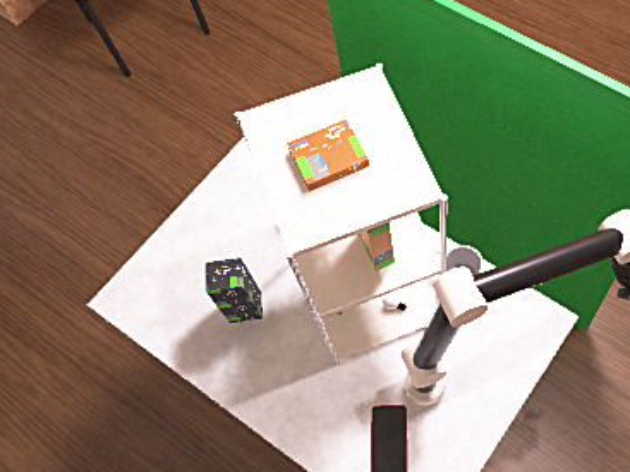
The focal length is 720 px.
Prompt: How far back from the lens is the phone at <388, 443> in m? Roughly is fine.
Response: roughly 1.4 meters

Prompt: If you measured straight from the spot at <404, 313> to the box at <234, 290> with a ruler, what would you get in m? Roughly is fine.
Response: roughly 0.4 meters

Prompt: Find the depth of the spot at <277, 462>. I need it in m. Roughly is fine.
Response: roughly 2.4 meters

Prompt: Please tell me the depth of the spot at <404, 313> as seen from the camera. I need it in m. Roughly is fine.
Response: roughly 1.6 meters

